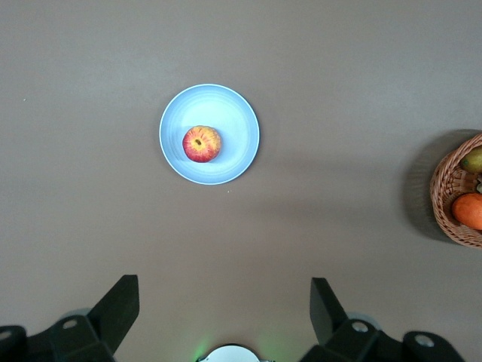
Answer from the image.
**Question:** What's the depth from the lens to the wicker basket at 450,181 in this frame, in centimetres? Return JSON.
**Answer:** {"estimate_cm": 60.3}

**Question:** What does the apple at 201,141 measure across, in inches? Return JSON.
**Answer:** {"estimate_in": 2.8}

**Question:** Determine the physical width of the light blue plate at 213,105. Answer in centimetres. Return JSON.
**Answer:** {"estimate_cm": 19.9}

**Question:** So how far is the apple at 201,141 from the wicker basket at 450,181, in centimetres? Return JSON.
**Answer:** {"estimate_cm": 51.9}

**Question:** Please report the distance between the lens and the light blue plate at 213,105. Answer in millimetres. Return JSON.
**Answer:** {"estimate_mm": 587}

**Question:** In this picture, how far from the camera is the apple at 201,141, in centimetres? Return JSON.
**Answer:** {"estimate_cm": 54.5}

